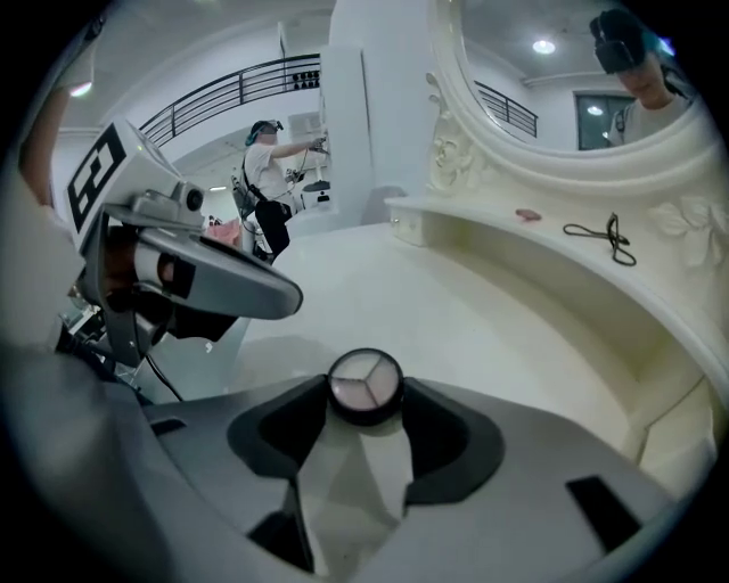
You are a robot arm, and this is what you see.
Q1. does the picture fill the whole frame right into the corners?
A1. no, the fisheye view leaves the corners dark.

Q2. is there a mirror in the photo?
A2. yes, there's one at the top right with a pale carved frame.

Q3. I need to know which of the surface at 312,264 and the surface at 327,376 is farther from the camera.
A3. the surface at 312,264

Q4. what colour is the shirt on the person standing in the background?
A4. white

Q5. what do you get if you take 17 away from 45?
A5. 45 minus 17 is 28.

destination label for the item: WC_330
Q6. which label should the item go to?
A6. it should go to WC_330.

